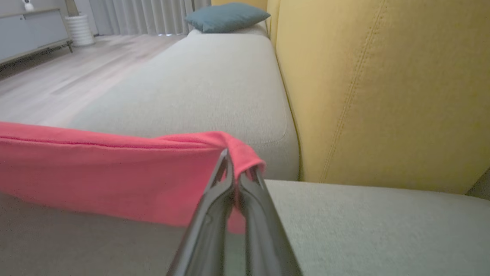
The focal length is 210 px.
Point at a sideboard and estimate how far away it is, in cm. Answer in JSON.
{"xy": [10, 38], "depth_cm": 180.7}
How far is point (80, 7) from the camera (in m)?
2.98
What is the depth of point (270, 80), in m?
0.67
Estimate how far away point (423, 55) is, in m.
0.25
